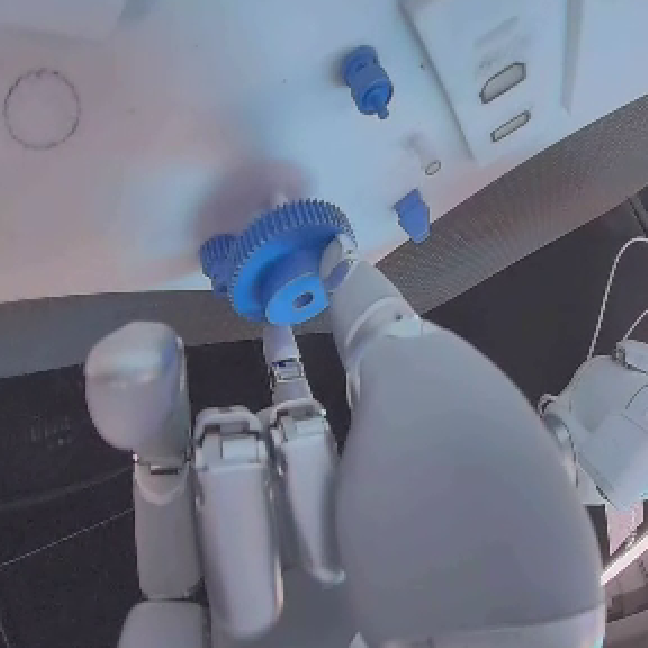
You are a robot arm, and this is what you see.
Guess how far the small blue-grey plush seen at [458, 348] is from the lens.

I can't spot any small blue-grey plush.

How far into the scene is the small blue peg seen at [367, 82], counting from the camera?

9 cm

